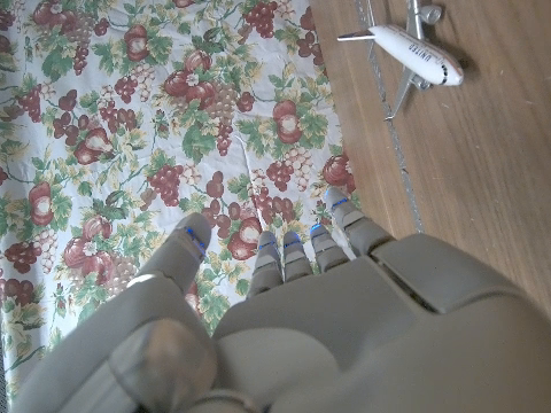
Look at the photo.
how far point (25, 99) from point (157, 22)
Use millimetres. 375 mm
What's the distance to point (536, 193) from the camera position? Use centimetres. 12.9 cm
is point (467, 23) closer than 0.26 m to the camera yep
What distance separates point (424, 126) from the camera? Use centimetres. 22.5 cm
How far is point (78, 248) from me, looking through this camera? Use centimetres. 59.7 cm
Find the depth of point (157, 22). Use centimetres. 66.5 cm
